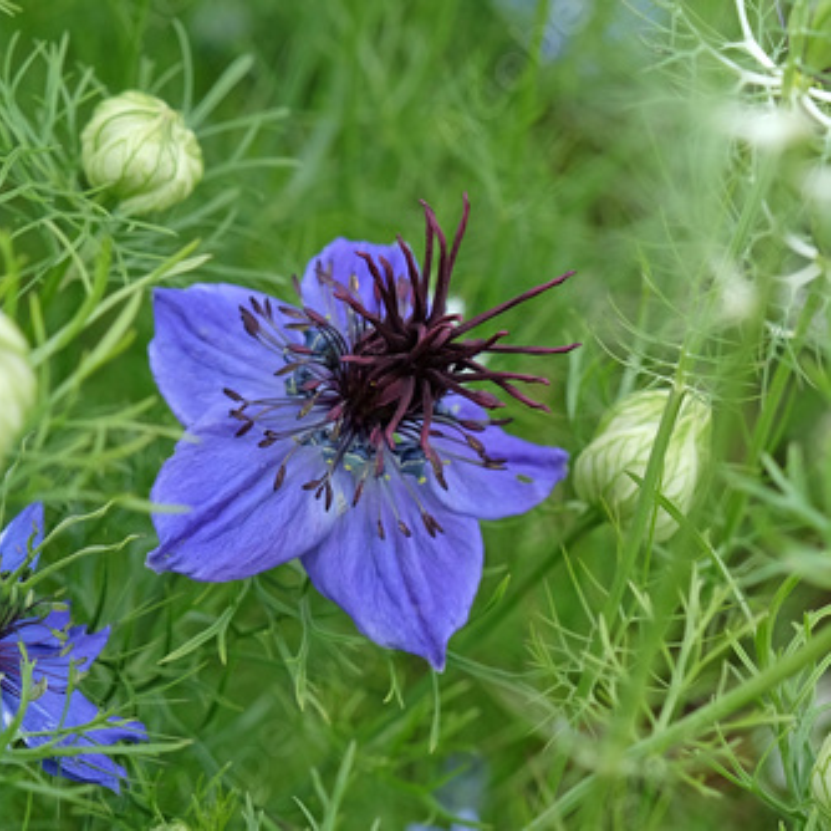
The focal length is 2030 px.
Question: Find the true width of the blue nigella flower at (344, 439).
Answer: 0.055 meters

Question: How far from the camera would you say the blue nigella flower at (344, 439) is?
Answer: 0.272 meters

